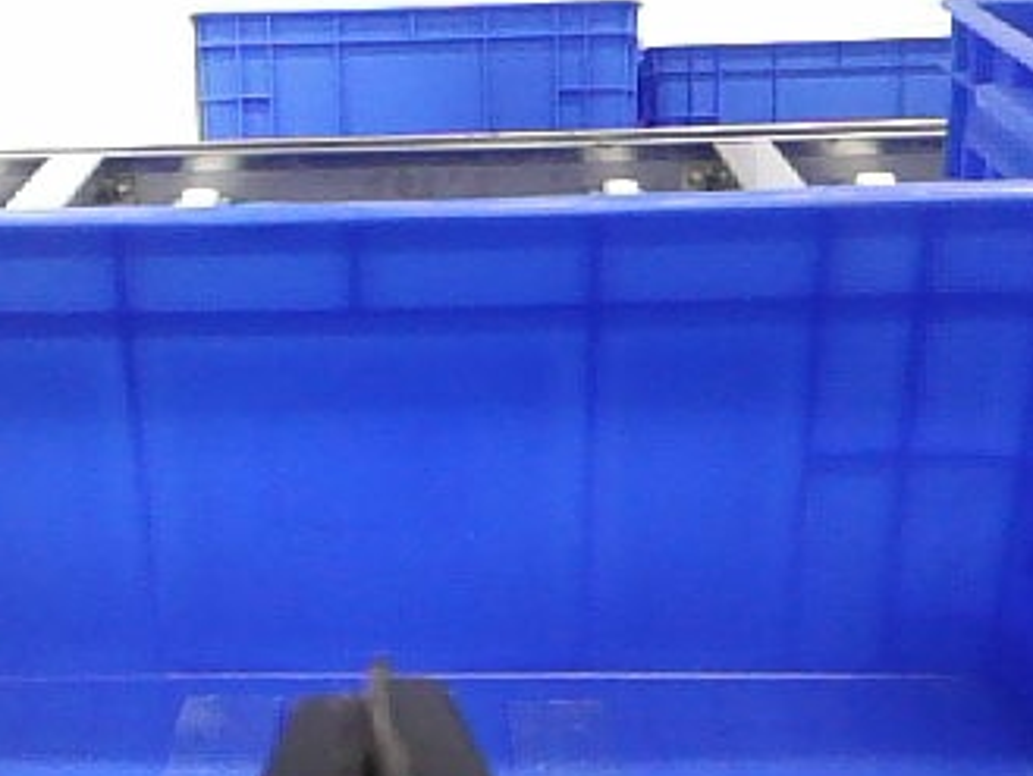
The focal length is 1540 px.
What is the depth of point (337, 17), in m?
1.505
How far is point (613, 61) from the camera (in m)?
1.494
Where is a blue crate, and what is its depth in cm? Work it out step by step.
Position in the image: (463, 70)
Endpoints: (200, 77), (636, 63)
Size in the image = sqrt((636 - 200)**2 + (77 - 63)**2) = 436 px
Real size ~ 42.4 cm
Distance from the camera = focal length * real size / size in the image = 1540 * 42.4 / 436 = 149.8 cm
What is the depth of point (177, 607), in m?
0.499
